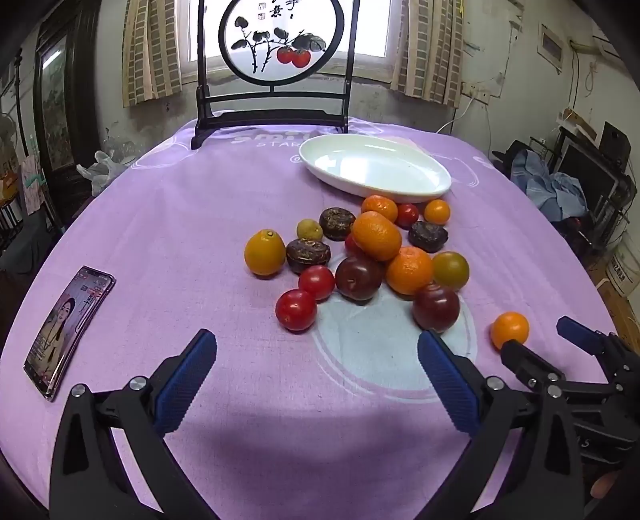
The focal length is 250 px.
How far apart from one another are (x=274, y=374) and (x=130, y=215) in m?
0.308

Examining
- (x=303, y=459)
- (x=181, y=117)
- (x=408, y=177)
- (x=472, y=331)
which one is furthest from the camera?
(x=181, y=117)

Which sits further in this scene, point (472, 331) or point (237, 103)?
point (237, 103)

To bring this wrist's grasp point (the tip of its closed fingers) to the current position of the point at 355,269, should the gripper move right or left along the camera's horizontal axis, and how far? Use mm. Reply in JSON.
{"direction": "right", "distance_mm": 31}

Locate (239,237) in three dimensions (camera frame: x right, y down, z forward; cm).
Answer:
(-8.4, -2.9, 26.0)

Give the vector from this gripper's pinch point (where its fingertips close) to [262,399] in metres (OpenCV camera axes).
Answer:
(-0.037, 0.058, 0.017)

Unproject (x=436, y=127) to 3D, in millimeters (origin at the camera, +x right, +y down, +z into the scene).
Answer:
(629, -717, 1036)

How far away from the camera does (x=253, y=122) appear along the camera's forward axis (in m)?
0.507

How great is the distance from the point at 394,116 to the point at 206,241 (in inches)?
46.22

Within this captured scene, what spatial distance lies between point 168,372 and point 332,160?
1.339ft

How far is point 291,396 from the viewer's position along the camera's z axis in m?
0.151

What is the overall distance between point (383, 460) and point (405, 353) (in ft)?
0.280

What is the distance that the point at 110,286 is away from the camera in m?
0.194

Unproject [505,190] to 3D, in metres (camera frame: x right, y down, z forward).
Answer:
(0.429, -0.166, 0.418)

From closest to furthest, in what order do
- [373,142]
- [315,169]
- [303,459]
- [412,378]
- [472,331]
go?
1. [303,459]
2. [412,378]
3. [472,331]
4. [315,169]
5. [373,142]

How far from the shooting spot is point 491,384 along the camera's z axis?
6.1 cm

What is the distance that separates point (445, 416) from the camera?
0.137 m

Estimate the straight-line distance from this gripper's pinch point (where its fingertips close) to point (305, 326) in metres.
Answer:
0.050

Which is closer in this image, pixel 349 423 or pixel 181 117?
pixel 349 423

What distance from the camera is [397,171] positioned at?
0.401 meters

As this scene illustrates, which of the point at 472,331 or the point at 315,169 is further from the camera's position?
the point at 315,169

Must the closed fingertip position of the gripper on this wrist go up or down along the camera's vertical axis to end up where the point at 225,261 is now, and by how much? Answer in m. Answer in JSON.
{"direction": "up", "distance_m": 0.037}

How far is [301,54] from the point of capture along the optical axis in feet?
1.244

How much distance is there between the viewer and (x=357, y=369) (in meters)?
0.166

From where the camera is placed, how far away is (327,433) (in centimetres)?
13.3

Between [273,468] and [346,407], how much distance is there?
0.065m

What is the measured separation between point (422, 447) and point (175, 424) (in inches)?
6.06
